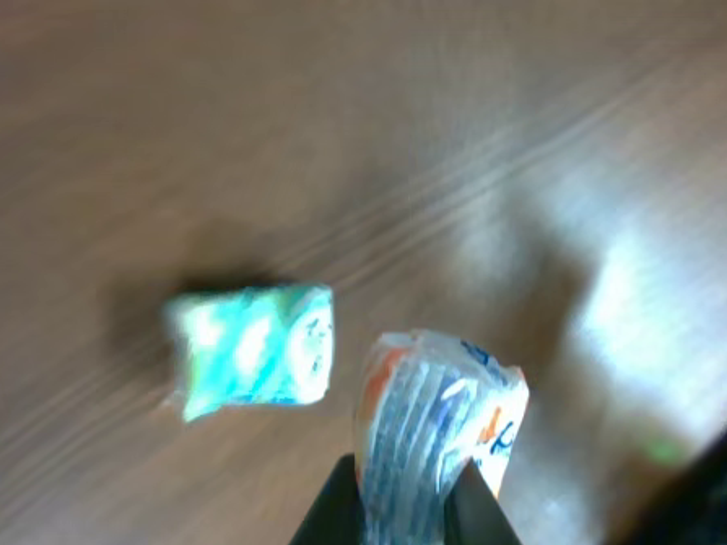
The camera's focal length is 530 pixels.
**Question:** Tell me how wide the green packet is.
A: 71mm
B: 133mm
C: 250mm
**Answer:** A

**Question:** Which object lies further away from the lens, the snack bag located at (443, 405) or the green packet?
A: the green packet
B: the snack bag
**Answer:** A

